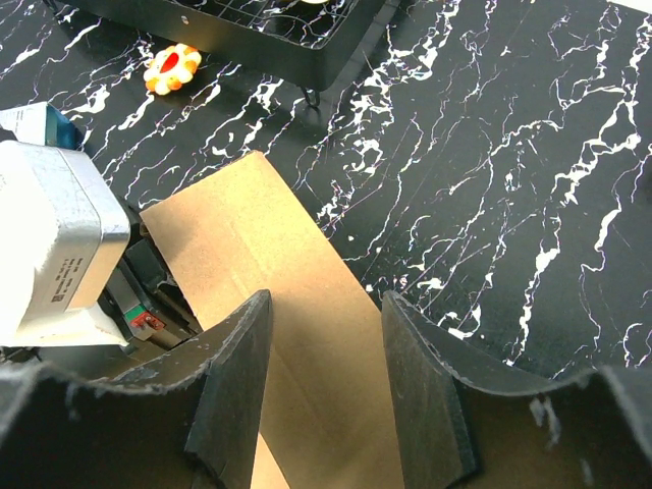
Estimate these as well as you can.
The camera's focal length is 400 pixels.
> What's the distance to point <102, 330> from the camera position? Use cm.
About 14.1 cm from the camera.
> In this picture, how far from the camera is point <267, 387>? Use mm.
Looks like 141 mm.
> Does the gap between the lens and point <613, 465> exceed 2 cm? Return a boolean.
true
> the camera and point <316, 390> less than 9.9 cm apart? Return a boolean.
false
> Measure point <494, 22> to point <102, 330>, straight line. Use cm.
Around 50.0 cm.
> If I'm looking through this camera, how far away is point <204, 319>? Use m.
Depth: 0.147 m.
